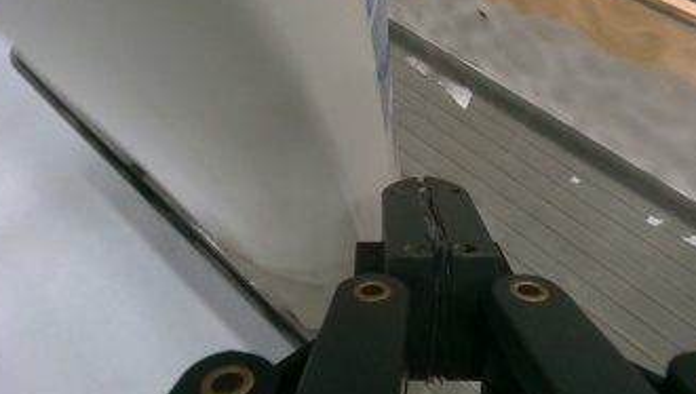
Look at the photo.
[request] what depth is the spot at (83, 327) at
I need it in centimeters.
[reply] 19.6 cm
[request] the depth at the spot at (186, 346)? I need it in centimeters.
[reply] 18.7 cm
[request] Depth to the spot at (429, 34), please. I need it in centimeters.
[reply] 23.7 cm
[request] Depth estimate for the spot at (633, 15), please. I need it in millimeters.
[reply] 149 mm
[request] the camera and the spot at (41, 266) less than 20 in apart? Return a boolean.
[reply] true
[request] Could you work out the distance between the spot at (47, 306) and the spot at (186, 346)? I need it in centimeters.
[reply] 6.6 cm
